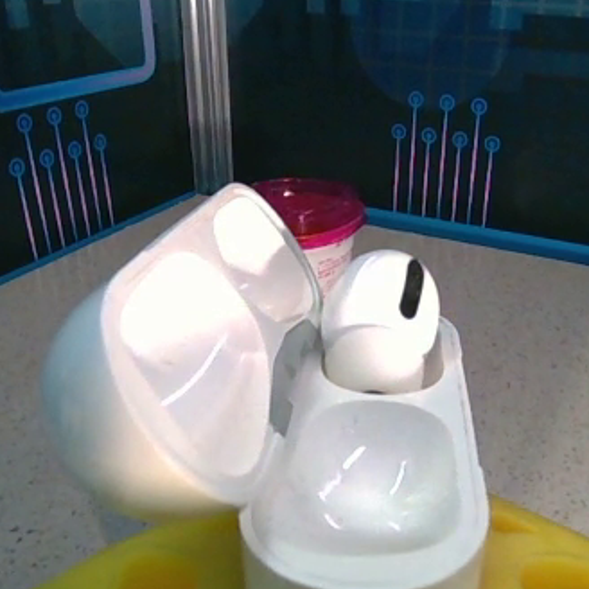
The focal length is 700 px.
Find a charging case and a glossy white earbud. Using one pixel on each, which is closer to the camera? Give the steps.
Charging case: pixel (194, 403), depth ≈ 6.0 cm
Glossy white earbud: pixel (381, 313), depth ≈ 8.5 cm
Comparison: 6.0 < 8.5
Closer to the camera: charging case
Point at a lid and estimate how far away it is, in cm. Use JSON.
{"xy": [209, 316], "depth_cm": 7.2}
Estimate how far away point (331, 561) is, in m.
0.053
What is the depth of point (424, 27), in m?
0.748
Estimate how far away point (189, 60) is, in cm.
85.1
